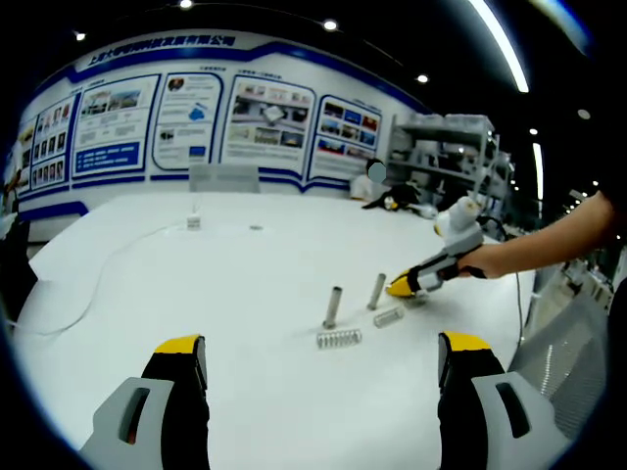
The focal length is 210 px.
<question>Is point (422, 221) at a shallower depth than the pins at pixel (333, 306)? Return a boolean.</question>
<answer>false</answer>
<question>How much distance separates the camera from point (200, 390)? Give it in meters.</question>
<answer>0.060</answer>
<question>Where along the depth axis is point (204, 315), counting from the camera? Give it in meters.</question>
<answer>0.219</answer>
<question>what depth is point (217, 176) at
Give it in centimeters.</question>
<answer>100.6</answer>
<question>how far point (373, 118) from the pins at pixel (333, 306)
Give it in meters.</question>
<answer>2.877</answer>
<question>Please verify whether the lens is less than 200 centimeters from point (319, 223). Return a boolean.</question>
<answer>true</answer>
